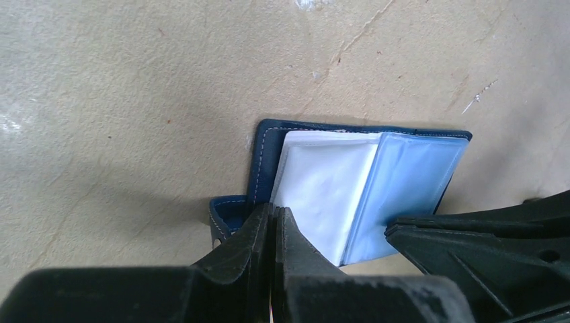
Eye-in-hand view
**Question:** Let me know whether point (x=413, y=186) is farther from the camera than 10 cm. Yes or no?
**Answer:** Yes.

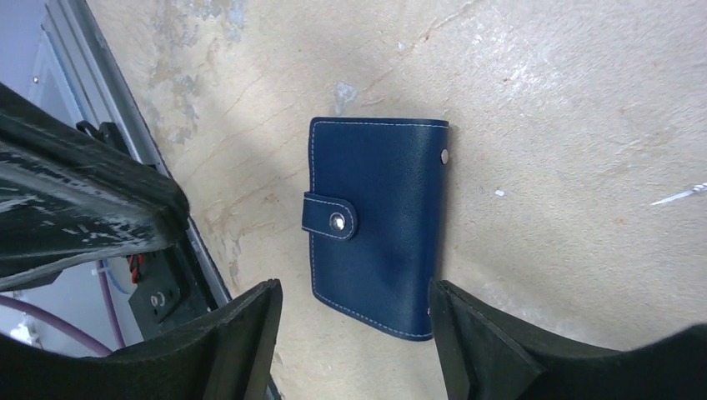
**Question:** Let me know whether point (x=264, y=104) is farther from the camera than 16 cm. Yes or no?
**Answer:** Yes.

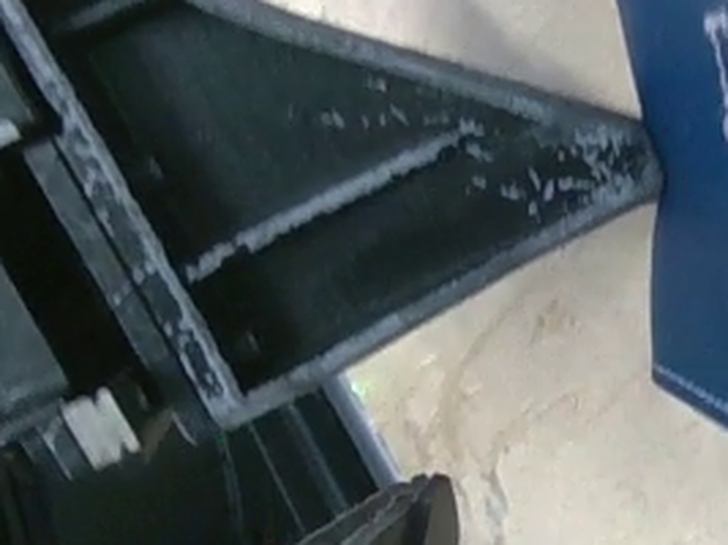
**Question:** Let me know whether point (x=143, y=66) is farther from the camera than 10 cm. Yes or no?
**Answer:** Yes.

